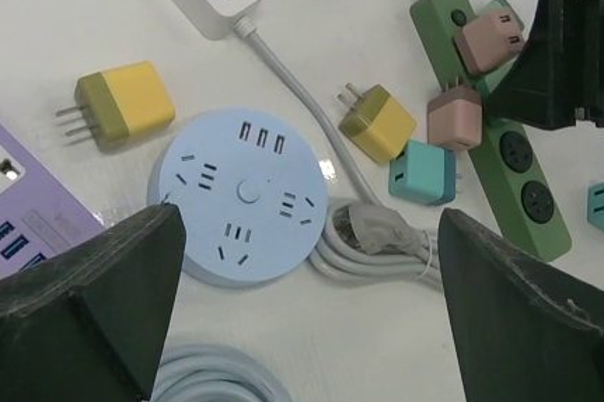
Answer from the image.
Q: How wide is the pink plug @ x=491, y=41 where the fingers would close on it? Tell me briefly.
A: 51 millimetres wide.
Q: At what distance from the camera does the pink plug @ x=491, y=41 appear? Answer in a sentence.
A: The depth is 425 millimetres.
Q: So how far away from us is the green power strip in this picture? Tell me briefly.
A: Roughly 444 millimetres.
